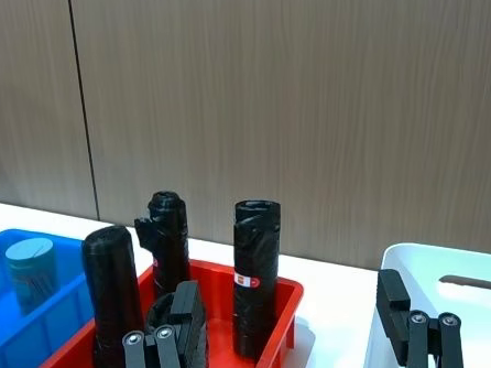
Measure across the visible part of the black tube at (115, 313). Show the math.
True size ~ 3.9 cm
Opposite edges: (93, 316), (140, 311)
Apparent size = sqrt((140 - 93)**2 + (316 - 311)**2) = 47 px
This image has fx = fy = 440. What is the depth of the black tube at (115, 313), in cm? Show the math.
Distance = focal length * true size / apparent size = 440 * 3.9 / 47 = 36.5 cm
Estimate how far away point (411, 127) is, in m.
0.543
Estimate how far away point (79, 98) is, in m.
0.681
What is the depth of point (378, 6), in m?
0.512
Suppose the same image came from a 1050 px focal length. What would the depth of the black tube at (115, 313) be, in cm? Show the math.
Distance = focal length * true size / apparent size = 1050 * 3.9 / 47 = 87.1 cm
